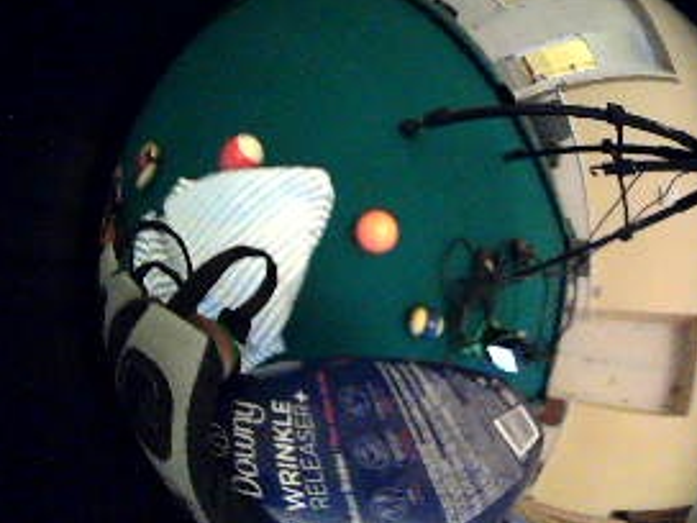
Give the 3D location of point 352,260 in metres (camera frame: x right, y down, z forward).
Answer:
(0.005, -0.002, 0.305)

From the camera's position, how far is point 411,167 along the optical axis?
34.9 centimetres

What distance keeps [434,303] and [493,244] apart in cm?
24.8

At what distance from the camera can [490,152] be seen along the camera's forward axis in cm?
46.2

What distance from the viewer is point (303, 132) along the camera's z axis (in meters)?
0.284

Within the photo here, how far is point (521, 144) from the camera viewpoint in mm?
552

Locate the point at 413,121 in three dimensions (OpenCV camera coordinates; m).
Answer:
(0.099, -0.263, 0.326)

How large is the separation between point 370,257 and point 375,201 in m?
0.089

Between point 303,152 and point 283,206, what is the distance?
116 mm

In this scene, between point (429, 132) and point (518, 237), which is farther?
point (518, 237)

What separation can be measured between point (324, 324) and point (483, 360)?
0.401 metres

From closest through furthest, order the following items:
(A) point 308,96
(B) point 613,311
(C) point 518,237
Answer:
(A) point 308,96 → (C) point 518,237 → (B) point 613,311

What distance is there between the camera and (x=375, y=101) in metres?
0.328

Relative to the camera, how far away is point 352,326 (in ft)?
0.980

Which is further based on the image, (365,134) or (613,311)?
(613,311)

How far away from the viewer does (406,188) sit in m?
0.343

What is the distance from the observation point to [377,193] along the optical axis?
1.059 ft

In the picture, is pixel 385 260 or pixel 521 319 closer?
pixel 385 260

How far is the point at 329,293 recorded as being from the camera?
0.291 metres

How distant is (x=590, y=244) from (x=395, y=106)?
1.698ft

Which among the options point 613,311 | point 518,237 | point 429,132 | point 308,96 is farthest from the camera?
point 613,311

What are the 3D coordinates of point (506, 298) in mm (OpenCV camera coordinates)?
(438, 112, 471)

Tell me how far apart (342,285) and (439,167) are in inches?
11.98
